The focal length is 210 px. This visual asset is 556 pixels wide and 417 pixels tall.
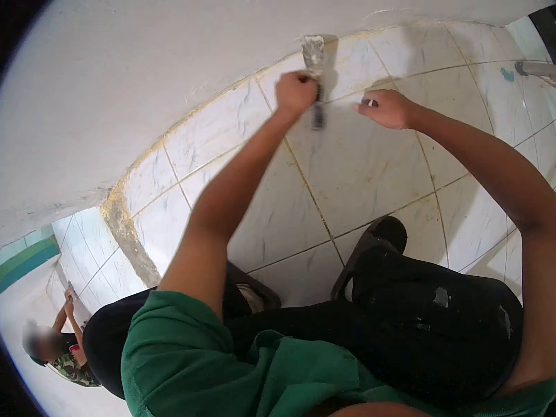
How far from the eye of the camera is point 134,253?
0.609 meters

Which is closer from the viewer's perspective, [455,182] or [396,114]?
[396,114]

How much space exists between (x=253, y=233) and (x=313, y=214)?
15.2 cm

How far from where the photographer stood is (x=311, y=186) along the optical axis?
0.476 metres

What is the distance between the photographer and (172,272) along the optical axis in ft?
0.763

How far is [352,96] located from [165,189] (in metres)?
0.529

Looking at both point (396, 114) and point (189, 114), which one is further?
point (189, 114)

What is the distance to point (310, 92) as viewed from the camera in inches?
12.77

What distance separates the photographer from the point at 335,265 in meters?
0.507

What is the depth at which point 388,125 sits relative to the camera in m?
0.277

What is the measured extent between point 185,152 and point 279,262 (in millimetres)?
367

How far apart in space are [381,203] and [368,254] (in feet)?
0.417

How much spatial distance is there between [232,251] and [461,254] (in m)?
0.669

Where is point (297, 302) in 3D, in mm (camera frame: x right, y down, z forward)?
(49, 255, 540)

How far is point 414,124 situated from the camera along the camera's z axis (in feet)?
0.823

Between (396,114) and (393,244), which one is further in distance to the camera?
(393,244)

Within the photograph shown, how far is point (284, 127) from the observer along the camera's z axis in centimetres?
32.6

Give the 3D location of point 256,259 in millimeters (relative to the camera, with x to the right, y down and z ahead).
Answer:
(-56, 130, 540)

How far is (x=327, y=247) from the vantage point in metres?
0.506

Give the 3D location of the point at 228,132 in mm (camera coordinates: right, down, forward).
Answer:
(-120, -178, 475)

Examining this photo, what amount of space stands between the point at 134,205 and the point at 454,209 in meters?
0.934
